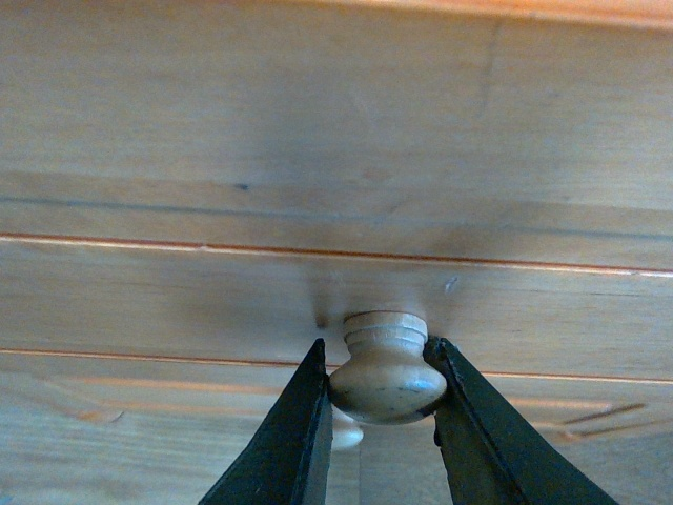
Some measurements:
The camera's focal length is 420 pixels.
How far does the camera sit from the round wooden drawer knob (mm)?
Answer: 78 millimeters
